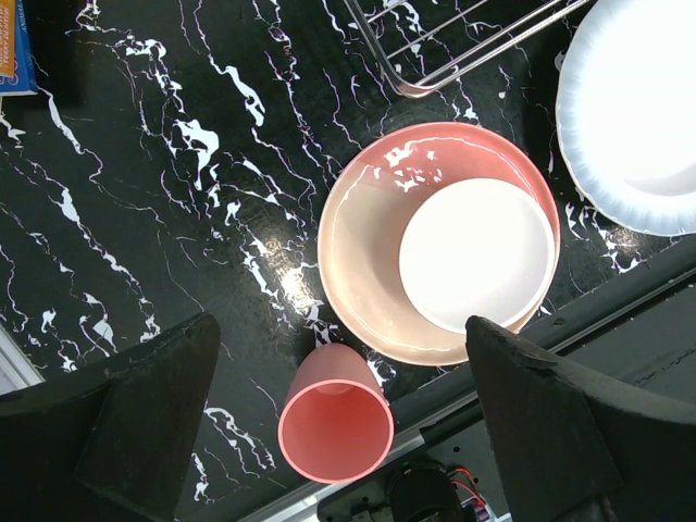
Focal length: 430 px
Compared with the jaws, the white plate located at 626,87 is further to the right in the image.
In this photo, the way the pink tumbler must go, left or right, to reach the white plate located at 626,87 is right.
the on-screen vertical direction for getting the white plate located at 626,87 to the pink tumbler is down
